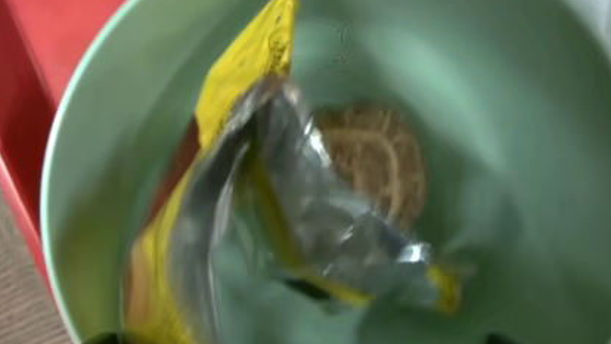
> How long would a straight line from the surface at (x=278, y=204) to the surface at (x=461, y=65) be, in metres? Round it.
0.05
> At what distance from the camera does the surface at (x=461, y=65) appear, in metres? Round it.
0.11
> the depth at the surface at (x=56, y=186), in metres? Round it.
0.10
